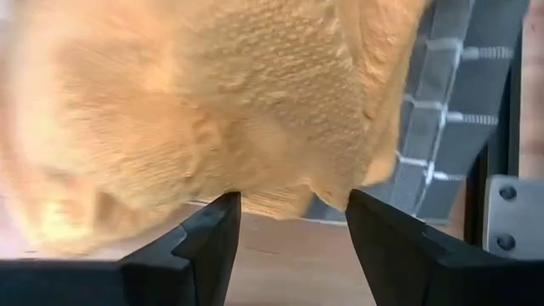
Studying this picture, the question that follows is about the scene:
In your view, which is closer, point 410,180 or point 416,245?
point 416,245

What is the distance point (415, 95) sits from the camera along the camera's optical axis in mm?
150

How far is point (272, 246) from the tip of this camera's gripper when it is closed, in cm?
9.9

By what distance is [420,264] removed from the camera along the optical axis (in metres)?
0.065

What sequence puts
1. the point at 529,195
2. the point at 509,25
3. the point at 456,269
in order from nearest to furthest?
the point at 456,269 → the point at 509,25 → the point at 529,195

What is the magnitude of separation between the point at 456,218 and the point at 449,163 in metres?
0.070

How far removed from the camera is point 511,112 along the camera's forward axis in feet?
0.614

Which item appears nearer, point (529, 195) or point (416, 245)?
point (416, 245)

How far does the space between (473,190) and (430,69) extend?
0.345ft

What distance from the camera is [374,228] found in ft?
0.281

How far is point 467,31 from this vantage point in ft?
0.432

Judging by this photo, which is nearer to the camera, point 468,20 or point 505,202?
point 468,20

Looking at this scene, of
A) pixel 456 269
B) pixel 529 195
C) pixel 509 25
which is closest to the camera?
pixel 456 269

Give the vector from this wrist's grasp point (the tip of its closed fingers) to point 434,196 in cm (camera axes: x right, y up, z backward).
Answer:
(8.2, -0.6, -4.6)

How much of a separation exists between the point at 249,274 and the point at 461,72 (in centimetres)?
17.8

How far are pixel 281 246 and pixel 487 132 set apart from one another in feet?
0.458

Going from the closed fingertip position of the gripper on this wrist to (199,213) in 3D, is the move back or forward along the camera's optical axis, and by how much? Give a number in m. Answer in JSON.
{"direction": "back", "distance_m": 0.031}

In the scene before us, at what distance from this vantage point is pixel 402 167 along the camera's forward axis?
0.519ft

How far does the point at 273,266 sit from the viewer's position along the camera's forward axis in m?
0.195

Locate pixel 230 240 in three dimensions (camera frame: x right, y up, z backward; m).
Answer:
(-0.012, -0.027, -0.085)

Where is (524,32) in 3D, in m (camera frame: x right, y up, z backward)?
(0.184, 0.088, -0.199)

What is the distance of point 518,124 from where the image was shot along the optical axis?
187 mm

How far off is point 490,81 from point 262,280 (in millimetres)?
178

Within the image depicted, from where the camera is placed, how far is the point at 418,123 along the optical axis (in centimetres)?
15.1

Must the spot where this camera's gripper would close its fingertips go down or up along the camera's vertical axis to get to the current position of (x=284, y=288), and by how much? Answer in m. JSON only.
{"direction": "down", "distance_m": 0.075}

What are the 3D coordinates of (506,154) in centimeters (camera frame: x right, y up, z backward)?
(15.7, 0.0, -18.2)

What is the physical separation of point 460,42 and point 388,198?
0.291ft
